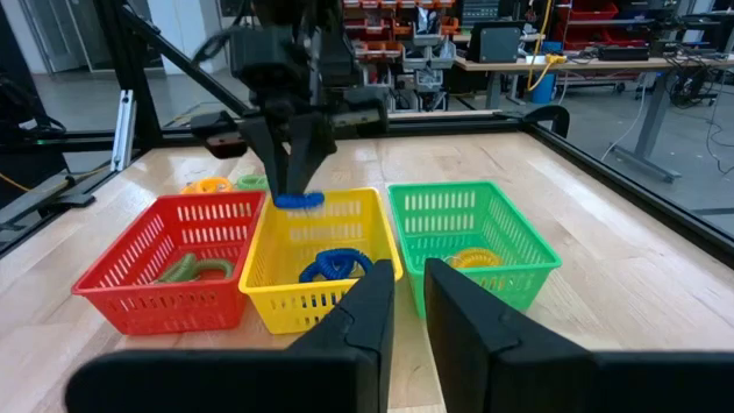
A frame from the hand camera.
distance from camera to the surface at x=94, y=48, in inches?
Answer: 186.5 in
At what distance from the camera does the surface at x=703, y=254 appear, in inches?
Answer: 14.1 in
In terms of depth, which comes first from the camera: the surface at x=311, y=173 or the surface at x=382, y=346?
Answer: the surface at x=382, y=346
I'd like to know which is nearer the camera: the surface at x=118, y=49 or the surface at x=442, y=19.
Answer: the surface at x=118, y=49
